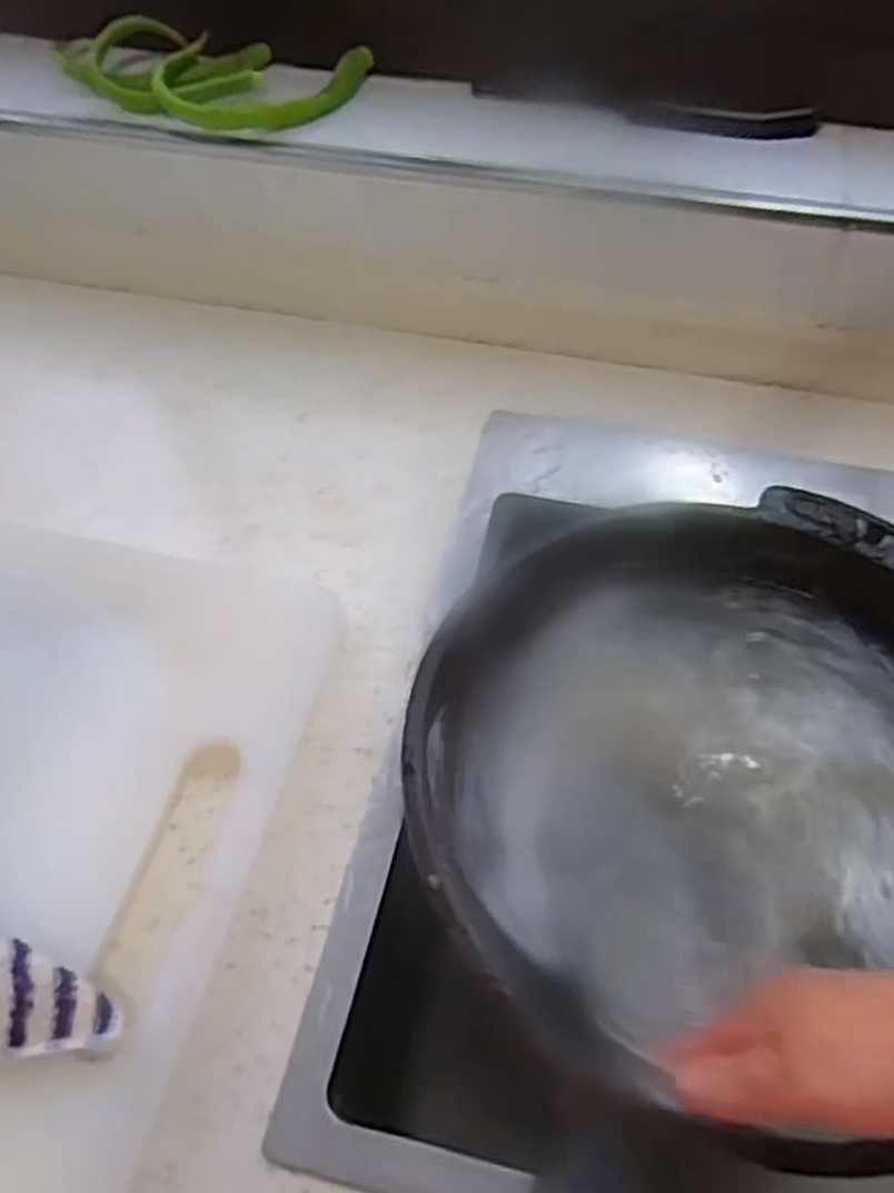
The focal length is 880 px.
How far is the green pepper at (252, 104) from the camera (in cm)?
60.4
